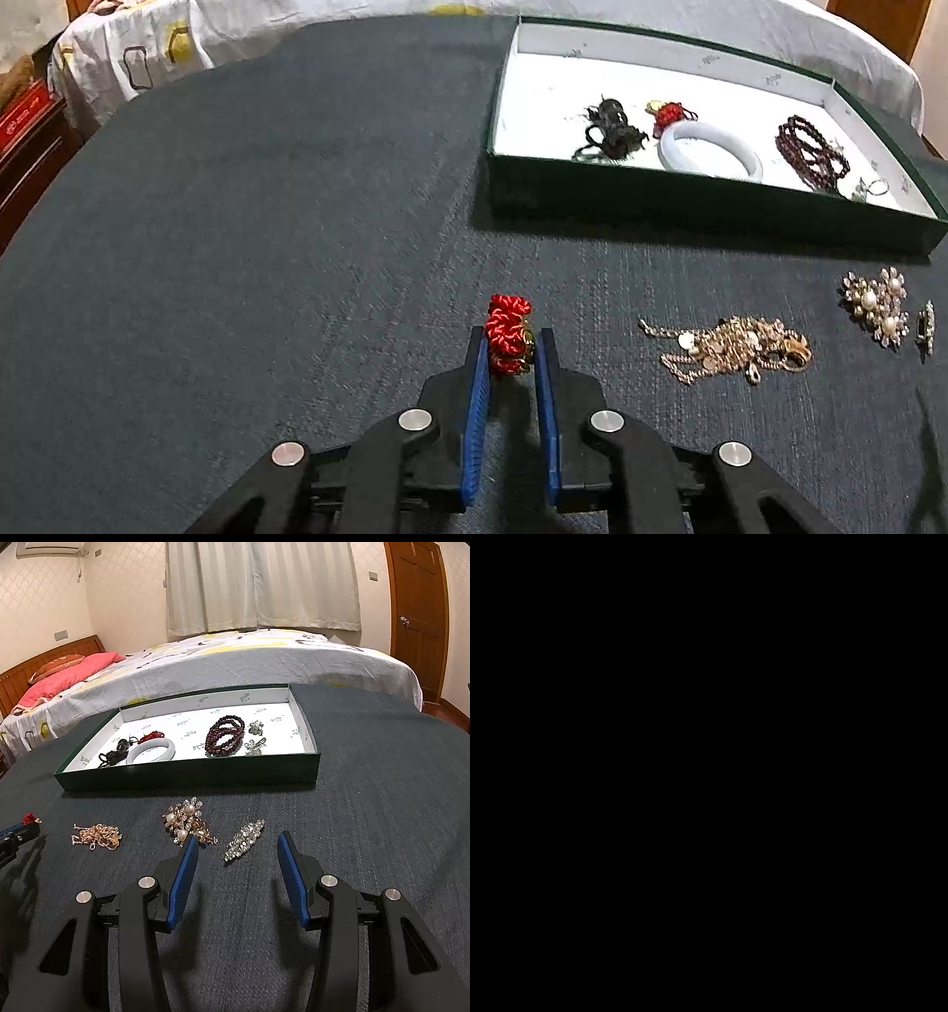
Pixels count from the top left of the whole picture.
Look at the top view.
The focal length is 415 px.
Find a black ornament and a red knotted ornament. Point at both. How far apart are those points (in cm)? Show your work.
Black ornament: pixel (611, 133), depth ≈ 22.6 cm
Red knotted ornament: pixel (506, 333), depth ≈ 11.5 cm
Gap in the image plane ≈ 10.5 cm
Depth gap = 22.6 - 11.5 = 11.1 cm
Straight-line distance = sqrt(gap in the image plane^2 + depth gap^2) = sqrt(10.5^2 + 11.1^2) = 15.3 cm
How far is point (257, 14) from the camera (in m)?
0.498
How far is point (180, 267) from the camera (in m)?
0.161
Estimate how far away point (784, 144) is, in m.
0.250
